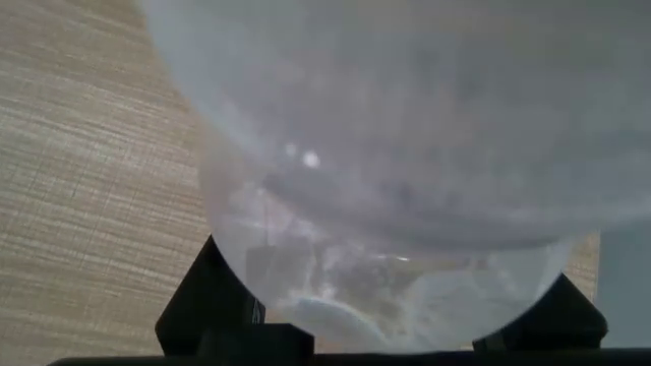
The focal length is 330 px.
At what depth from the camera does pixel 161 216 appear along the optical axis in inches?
7.40

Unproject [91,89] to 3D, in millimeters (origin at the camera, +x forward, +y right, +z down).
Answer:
(198, -140, -55)

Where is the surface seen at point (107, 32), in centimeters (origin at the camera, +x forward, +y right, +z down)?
(20.6, -13.6, -9.4)

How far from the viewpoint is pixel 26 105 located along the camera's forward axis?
0.191 m

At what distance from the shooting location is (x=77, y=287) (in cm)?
17.5

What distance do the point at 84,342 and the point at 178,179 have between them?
0.313ft

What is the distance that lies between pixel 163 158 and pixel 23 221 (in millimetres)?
78

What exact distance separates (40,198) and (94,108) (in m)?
0.058

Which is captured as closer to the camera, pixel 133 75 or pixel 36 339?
pixel 36 339

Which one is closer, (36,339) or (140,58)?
(36,339)

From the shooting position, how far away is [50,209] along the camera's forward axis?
7.14 inches

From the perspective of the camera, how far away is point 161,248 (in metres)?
0.184

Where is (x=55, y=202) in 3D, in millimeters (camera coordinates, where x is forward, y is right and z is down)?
(182, -149, 12)

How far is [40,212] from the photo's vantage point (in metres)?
0.180

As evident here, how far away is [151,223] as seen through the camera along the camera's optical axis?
186mm

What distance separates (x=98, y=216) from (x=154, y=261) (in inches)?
1.60

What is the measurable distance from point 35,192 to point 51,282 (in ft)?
0.165

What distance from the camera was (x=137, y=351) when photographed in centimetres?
17.0

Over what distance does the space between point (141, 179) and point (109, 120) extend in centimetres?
4.2

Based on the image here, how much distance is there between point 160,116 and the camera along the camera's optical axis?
200 mm
